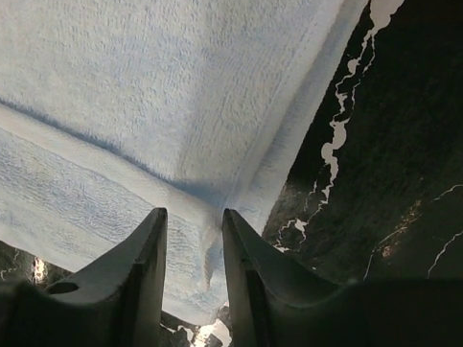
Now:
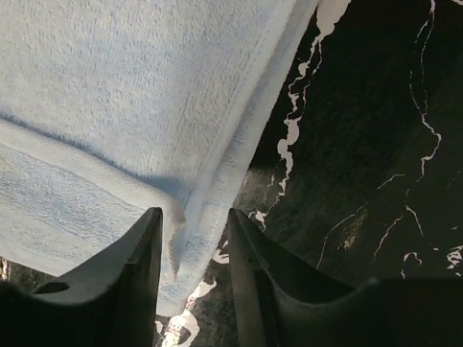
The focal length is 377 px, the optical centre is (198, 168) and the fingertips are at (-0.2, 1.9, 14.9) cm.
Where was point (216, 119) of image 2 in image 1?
[255, 120]
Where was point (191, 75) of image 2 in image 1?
[229, 73]
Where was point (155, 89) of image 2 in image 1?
[191, 88]
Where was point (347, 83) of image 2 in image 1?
[403, 82]
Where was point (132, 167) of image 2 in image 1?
[165, 170]
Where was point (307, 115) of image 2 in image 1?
[355, 117]
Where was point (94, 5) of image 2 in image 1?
out of view
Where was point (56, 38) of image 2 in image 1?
[89, 35]
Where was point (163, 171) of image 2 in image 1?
[197, 174]
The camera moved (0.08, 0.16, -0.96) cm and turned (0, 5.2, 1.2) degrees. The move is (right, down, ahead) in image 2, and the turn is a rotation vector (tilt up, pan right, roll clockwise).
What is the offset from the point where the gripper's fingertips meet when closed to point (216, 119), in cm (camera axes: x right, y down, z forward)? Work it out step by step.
Same point in image 1: (255, 120)
Lens distortion: small
Corrected for the turn = (255, 120) rotated by (0, -5.2, -1.2) degrees = (219, 120)
Disparity in x = 219 − 216 = 3 px, too small to triangulate
Depth ≈ 15.8 cm
Right of the camera = (x − centre x) × depth / focal length = (216 − 198) × 15.8 / 377 = 0.8 cm
Down from the camera = (y − centre y) × depth / focal length = (119 − 168) × 15.8 / 377 = -2.1 cm
From the fingertips = (right, down, depth) − fingertips = (0.8, -2.1, 15.8) − (-0.2, 1.9, 14.9) = (1.0, -4.0, 0.9) cm
Between the fingers? no
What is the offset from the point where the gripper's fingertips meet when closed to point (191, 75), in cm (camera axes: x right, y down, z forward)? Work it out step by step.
Same point in image 1: (229, 73)
Lens distortion: small
Corrected for the turn = (229, 73) rotated by (0, -5.2, -1.2) degrees = (193, 73)
Disparity in x = 193 − 191 = 2 px, too small to triangulate
Depth ≈ 15.2 cm
Right of the camera = (x − centre x) × depth / focal length = (191 − 198) × 15.2 / 377 = -0.3 cm
Down from the camera = (y − centre y) × depth / focal length = (75 − 168) × 15.2 / 377 = -3.7 cm
From the fingertips = (right, down, depth) − fingertips = (-0.3, -3.7, 15.2) − (-0.2, 1.9, 14.9) = (-0.1, -5.6, 0.3) cm
Between the fingers? no
